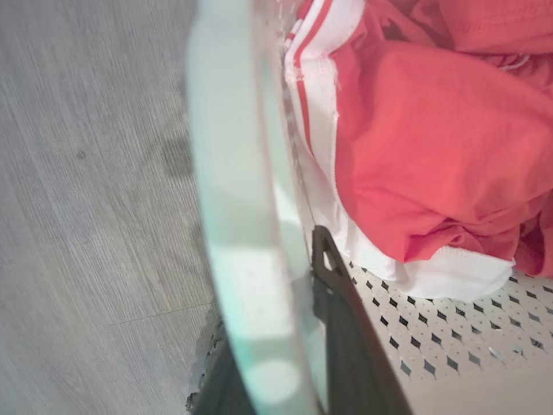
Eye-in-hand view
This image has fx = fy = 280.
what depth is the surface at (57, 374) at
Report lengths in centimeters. 46.7 cm
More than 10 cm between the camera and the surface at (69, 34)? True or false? true
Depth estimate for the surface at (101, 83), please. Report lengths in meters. 0.357 m
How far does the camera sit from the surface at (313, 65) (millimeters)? 105 mm
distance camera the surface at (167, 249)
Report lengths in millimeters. 421 mm
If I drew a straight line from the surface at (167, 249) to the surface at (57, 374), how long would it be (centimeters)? 27.7 cm
